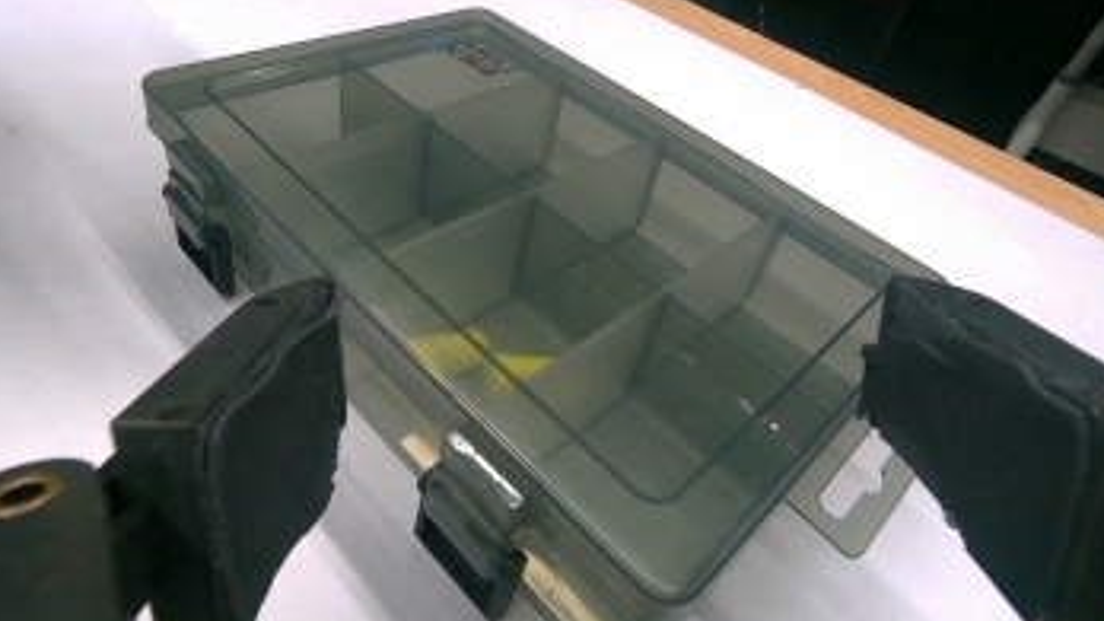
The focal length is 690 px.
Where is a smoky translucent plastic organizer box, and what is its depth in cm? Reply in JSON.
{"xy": [510, 326], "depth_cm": 21.0}
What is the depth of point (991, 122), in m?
1.74
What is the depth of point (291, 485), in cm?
7.5
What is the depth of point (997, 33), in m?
1.65
